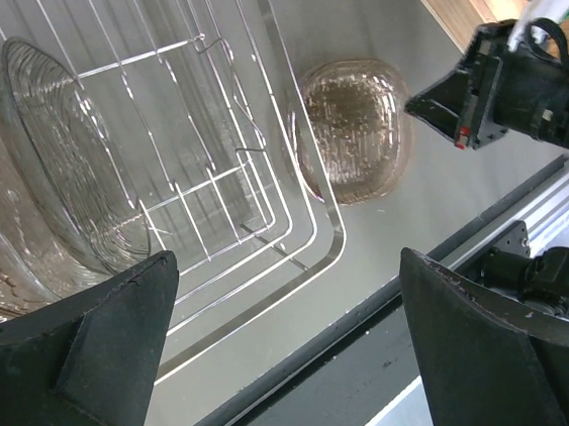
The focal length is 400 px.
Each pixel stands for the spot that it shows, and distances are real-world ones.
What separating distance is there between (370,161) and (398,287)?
0.183 metres

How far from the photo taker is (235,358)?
404mm

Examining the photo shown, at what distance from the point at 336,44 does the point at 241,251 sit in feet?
0.766

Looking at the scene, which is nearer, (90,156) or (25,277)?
(25,277)

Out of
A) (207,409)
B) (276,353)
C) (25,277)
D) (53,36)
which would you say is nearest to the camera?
(25,277)

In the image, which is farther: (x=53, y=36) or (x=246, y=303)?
(x=246, y=303)

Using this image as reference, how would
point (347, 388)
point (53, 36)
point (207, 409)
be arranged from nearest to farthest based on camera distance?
point (53, 36), point (207, 409), point (347, 388)

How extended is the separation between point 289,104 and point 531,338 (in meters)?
0.343

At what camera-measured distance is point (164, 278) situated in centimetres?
13.4

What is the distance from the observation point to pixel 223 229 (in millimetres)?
373

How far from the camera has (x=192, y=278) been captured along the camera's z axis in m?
0.365

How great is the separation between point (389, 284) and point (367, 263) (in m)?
0.054

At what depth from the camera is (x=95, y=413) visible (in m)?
0.088

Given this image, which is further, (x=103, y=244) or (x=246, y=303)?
(x=246, y=303)

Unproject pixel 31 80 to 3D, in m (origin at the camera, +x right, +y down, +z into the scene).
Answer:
(-0.179, -0.094, 0.276)

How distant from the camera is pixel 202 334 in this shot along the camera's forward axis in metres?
0.379

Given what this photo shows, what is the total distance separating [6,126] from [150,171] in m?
0.155

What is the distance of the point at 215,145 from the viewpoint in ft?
1.175

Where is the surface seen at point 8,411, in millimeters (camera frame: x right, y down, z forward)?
(-45, 32, 63)

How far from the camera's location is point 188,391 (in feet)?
1.256

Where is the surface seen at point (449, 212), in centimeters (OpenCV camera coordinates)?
(22.4, -0.1, 53.5)

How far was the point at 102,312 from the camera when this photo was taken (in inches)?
3.59

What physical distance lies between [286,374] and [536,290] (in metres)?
0.319
